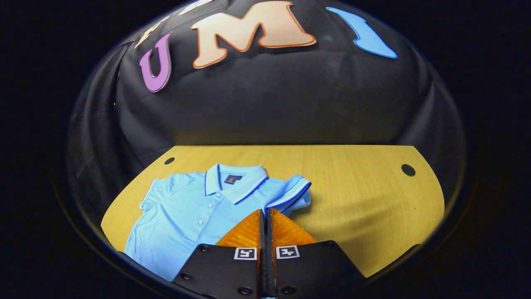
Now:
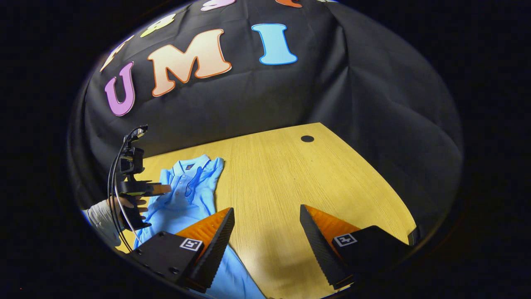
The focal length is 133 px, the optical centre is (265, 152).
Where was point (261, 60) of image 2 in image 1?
[356, 42]
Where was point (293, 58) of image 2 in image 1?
[393, 54]
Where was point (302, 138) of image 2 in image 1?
[402, 167]
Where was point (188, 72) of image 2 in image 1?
[248, 39]
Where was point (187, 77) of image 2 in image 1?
[247, 45]
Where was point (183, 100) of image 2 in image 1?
[238, 76]
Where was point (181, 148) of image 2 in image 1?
[227, 144]
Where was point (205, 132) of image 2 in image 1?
[267, 129]
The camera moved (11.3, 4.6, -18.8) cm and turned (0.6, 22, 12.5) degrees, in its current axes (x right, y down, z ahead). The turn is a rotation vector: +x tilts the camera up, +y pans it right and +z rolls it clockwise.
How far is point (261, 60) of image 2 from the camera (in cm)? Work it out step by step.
In image 1: (356, 42)
Lens distortion: too large to triangulate
Estimated depth ≈ 41.1 cm
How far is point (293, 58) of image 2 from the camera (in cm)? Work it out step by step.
In image 1: (393, 54)
Lens distortion: too large to triangulate
Estimated depth ≈ 42.4 cm
